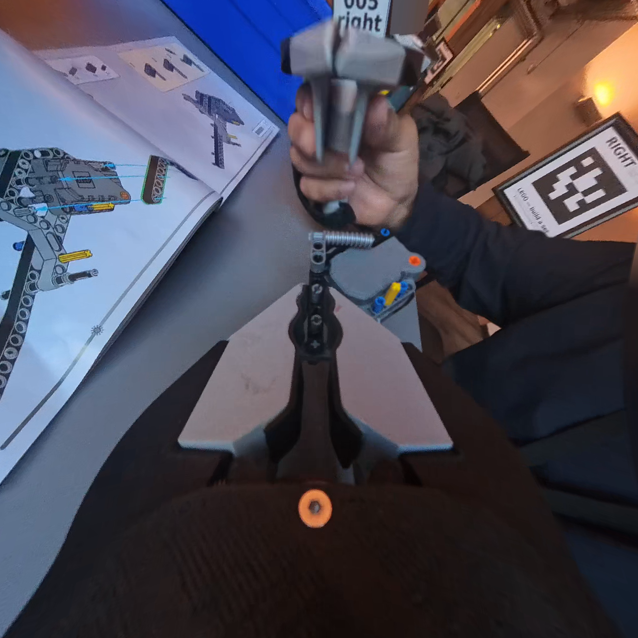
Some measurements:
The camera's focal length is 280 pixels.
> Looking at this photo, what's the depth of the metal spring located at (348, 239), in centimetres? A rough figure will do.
14 cm.
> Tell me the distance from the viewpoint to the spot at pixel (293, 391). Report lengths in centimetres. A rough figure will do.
8 cm.
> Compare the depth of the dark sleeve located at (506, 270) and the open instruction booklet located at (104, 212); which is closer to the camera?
The open instruction booklet.
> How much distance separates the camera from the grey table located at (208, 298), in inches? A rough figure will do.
6 in.
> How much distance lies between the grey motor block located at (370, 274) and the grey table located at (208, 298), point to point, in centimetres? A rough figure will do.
9 cm.
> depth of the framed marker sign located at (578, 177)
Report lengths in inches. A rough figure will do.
30 in.
